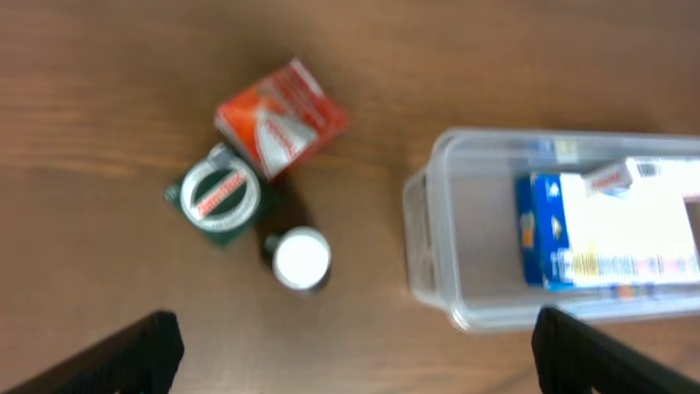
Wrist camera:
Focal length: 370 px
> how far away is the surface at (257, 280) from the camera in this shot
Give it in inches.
about 12.0 inches
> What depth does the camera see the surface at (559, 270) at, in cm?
about 32.0 centimetres
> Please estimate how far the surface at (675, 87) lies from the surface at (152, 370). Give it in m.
about 0.592 metres
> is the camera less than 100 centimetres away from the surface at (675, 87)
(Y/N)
Y
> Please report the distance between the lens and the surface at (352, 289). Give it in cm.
about 31.9 centimetres
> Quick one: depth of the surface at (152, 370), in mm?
about 82 millimetres
